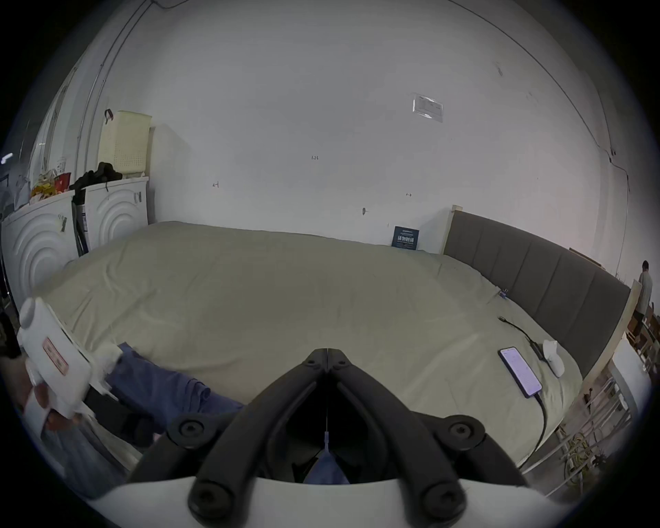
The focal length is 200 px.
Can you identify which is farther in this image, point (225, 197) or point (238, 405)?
point (225, 197)

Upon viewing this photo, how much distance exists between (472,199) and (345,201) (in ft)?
3.04

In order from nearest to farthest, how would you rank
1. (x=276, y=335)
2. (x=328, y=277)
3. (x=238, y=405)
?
(x=238, y=405)
(x=276, y=335)
(x=328, y=277)

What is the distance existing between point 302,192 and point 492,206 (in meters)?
1.41

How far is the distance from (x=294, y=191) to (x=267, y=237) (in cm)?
34.2

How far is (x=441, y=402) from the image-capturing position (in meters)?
0.25

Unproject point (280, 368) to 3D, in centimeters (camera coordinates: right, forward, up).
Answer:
(-8.4, 29.4, -17.6)

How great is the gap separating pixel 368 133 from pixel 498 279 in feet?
3.43

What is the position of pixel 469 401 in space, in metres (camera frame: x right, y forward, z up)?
(0.255, 0.239, -0.251)

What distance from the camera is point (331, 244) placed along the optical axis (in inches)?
39.49

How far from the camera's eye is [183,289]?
427 millimetres

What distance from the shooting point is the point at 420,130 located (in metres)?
0.96

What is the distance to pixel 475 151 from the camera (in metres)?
0.98

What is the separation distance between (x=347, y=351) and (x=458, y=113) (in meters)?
1.57

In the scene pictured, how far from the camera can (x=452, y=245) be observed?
1063 mm

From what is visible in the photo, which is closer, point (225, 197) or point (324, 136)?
point (324, 136)

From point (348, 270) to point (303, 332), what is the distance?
37.1 centimetres

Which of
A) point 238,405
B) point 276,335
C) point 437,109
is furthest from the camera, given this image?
point 437,109

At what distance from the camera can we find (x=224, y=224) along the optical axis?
3.846 ft

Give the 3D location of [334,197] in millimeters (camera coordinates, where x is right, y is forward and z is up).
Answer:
(25, 1129, 399)

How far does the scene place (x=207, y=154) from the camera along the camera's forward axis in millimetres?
998

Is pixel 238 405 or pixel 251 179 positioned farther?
pixel 251 179

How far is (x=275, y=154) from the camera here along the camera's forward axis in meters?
1.03
